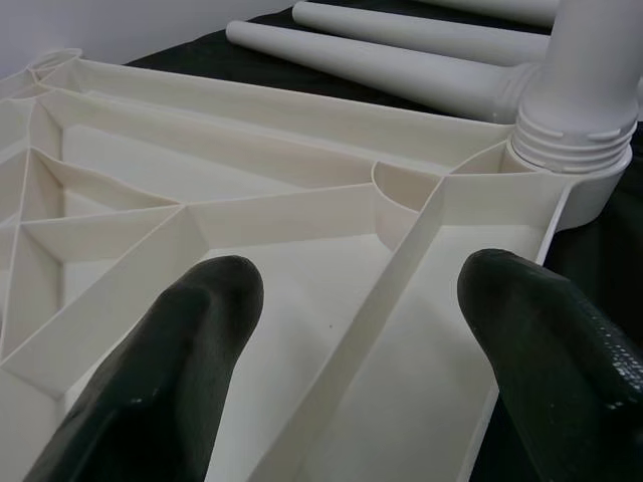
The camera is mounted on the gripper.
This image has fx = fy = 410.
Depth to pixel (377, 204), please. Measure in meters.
0.194 meters
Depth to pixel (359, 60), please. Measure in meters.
0.321 meters
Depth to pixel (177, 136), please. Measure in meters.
0.290 meters
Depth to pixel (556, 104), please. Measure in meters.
0.171 meters
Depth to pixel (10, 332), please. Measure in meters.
0.160 meters
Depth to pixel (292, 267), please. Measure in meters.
0.196 meters
